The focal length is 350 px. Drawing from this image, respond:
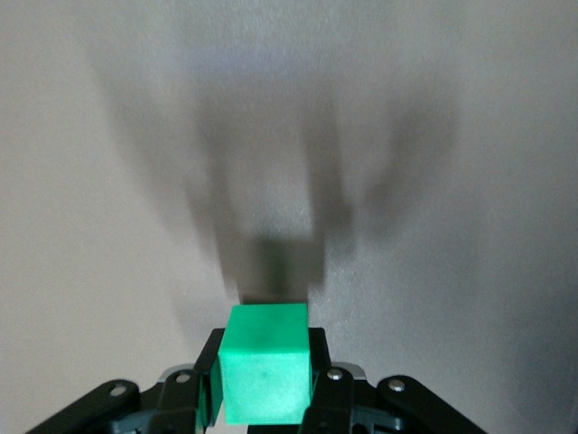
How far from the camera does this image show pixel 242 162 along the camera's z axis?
149 millimetres

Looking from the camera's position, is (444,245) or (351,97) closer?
(351,97)

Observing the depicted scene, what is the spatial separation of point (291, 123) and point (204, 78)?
1.50 inches

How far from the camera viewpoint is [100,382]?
0.664 feet

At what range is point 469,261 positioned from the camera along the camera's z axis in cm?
16.3

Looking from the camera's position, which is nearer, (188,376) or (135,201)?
(188,376)

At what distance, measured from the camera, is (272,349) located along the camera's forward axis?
124 millimetres

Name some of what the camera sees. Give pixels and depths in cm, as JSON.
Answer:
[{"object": "green cube", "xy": [267, 376], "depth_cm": 12.6}]

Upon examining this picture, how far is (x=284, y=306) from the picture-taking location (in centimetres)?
15.3

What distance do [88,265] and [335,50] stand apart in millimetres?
151

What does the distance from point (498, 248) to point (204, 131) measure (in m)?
0.141

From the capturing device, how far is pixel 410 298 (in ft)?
0.564

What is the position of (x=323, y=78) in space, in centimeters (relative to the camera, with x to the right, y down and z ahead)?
(1.3, -5.4, 13.5)

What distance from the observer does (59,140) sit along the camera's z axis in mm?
149

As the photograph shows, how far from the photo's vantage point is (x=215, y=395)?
12.9 centimetres

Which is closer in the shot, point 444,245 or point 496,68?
point 496,68

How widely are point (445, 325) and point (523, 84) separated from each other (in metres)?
0.115

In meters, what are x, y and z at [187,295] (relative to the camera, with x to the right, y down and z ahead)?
(-0.052, 0.039, 0.176)
